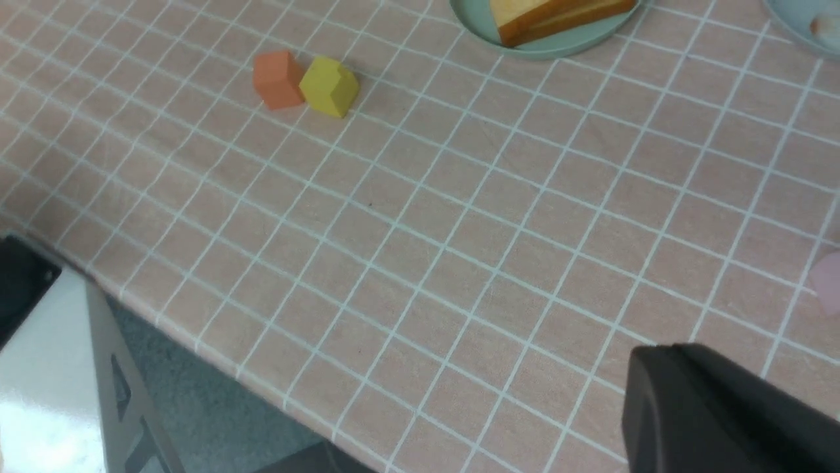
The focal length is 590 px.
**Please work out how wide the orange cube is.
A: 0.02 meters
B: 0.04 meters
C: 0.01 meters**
B

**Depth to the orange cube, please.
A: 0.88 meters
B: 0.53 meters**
B

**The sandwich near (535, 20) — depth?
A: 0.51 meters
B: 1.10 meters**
A

